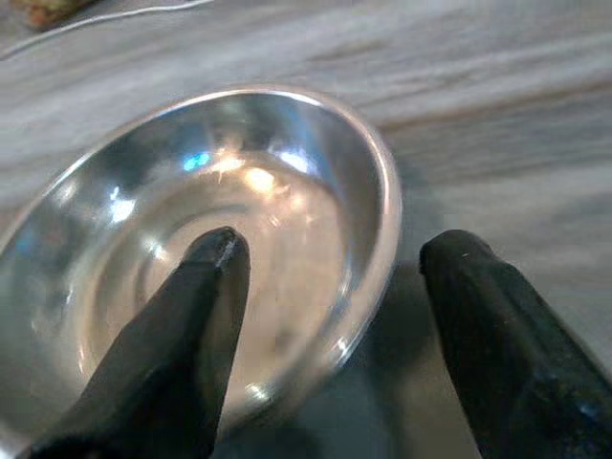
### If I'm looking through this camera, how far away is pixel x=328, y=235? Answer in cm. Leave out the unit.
13.4

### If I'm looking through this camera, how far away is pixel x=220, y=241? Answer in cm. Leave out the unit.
9.0

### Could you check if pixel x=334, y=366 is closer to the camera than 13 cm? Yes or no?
yes

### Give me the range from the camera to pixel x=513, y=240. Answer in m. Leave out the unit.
0.113

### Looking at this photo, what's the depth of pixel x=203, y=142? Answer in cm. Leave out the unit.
18.2

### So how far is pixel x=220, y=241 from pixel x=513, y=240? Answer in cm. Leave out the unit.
8.4

